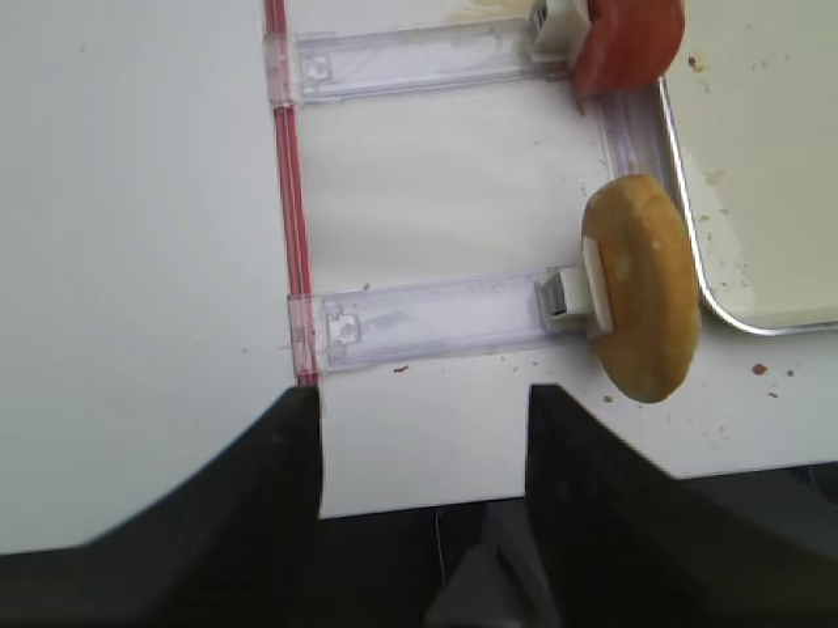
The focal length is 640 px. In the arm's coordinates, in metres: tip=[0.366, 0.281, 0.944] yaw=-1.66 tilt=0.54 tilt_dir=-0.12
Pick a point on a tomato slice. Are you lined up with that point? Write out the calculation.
Tomato slice: pixel (635, 35)
Going straight down, the gripper lands at: (410, 407)
Error right in the picture ≈ 0.098 m
Error up in the picture ≈ 0.161 m
Picture right, in the arm's axes = (cos(yaw), sin(yaw)) = (cos(-1.66), sin(-1.66)) = (-0.089, -0.996)
Picture up, in the arm's axes = (-sin(yaw), cos(yaw)) = (0.996, -0.089)
Move = error right × picture right + error up × picture up = 0.098 × (-0.089, -0.996) + 0.161 × (0.996, -0.089) = (0.152, -0.112) m
Goal = tip + move = (0.366, 0.281) + (0.152, -0.112) = (0.518, 0.169) m
Length of the move = √(0.152² + (-0.112)²) = 0.189 m
Lined up (within 0.02 m)? 0.189 ≥ 0.02, so no
